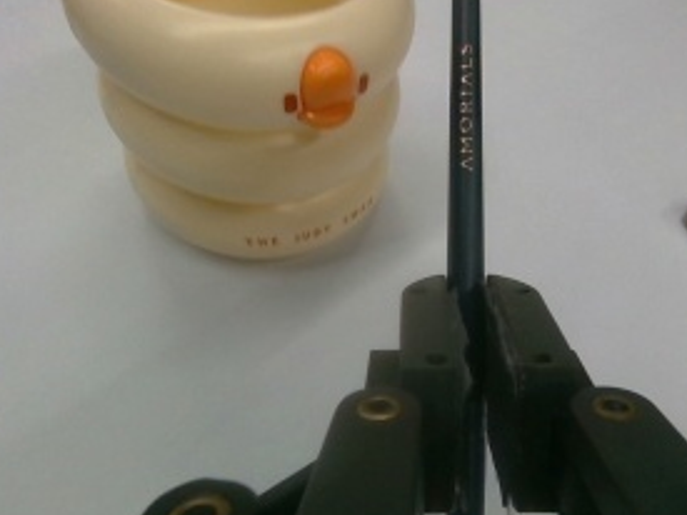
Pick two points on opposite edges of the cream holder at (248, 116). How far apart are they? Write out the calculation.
Real size ≈ 9.2 cm
Edges: (111, 123), (393, 123)
Size in the image = 393 − 111 = 282 px
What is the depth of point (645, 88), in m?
0.326
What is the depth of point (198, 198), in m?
0.185
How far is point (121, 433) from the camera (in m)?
0.173
